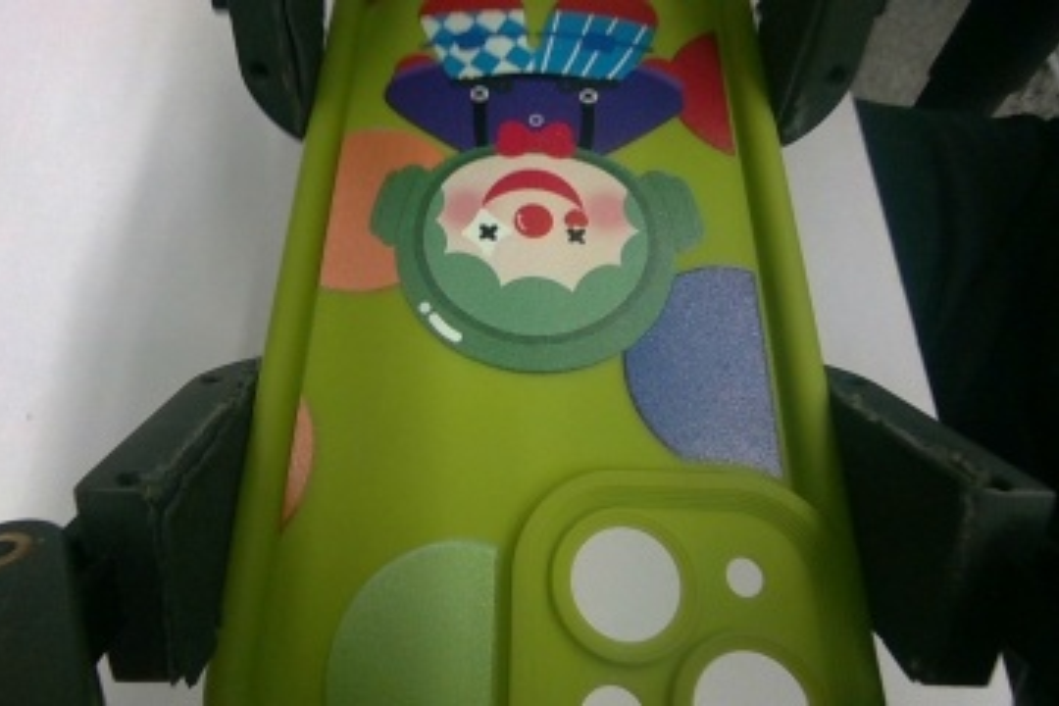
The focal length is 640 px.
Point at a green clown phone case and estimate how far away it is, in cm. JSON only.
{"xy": [545, 522], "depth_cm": 7.0}
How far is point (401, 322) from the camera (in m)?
0.08
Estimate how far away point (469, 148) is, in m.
0.09
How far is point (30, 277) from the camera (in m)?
0.19
